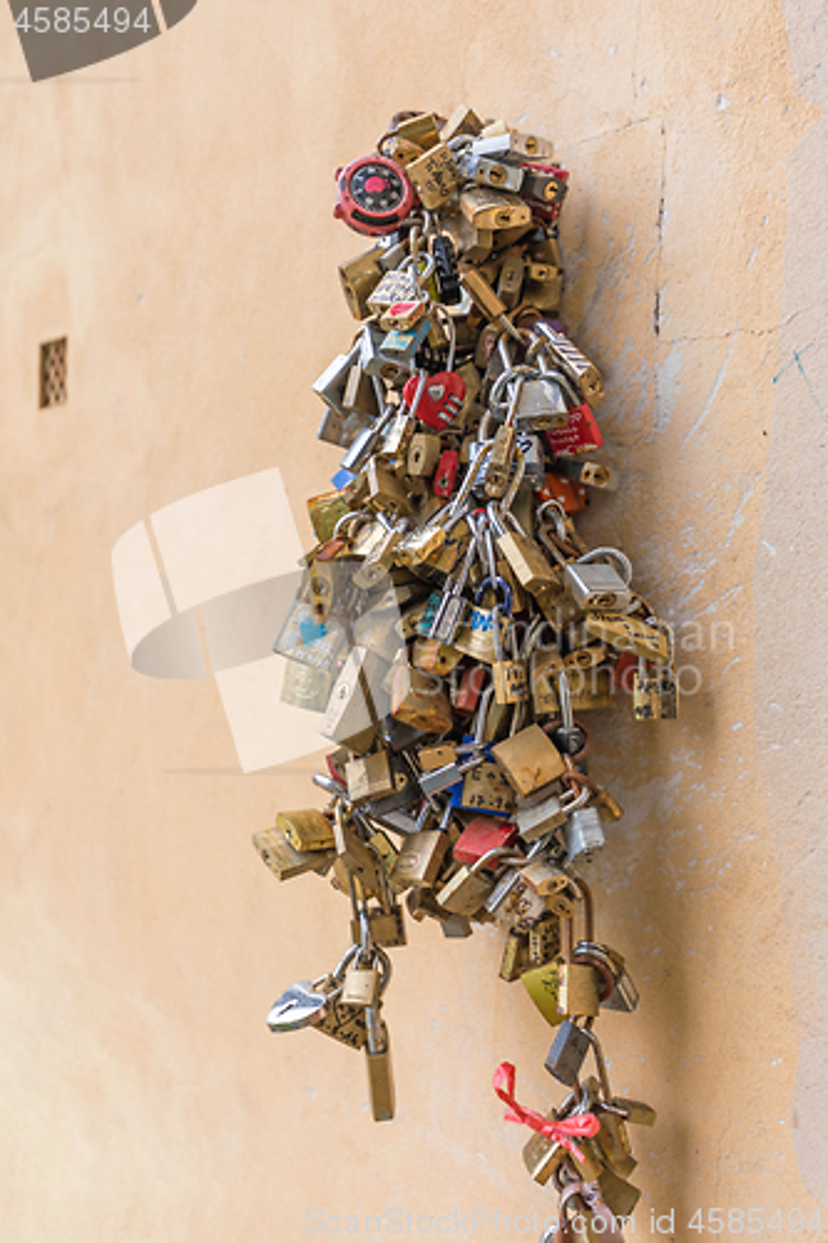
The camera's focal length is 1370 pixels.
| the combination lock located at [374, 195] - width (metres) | 0.05 |
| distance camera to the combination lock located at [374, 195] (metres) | 0.83 |
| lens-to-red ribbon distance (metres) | 0.75 |
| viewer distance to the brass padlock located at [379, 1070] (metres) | 0.81 |
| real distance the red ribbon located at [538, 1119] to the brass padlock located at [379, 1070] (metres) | 0.11 |
